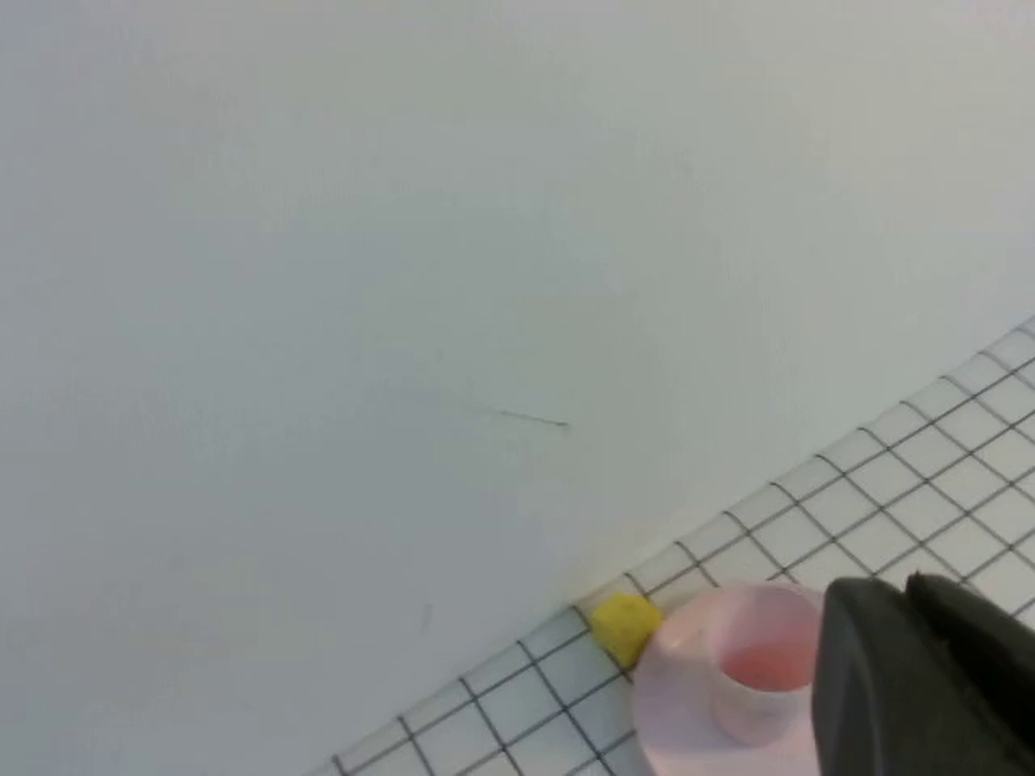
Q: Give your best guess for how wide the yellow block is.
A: Around 4.5 cm.
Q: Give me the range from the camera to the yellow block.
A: Around 67.7 cm.
